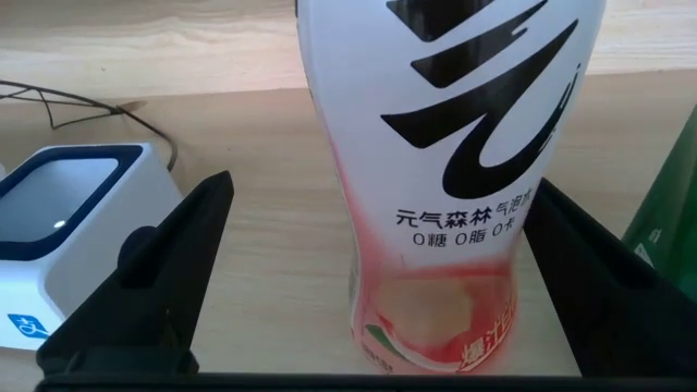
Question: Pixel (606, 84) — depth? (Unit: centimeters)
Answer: 34.0 centimeters

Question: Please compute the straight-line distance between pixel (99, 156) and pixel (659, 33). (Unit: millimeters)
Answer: 486 millimeters

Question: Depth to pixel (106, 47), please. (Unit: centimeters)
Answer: 50.1 centimeters

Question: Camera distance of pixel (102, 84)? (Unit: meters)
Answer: 0.540 meters

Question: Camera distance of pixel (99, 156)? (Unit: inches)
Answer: 8.9 inches

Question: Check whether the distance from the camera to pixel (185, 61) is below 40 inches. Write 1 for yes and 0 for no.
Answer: 1

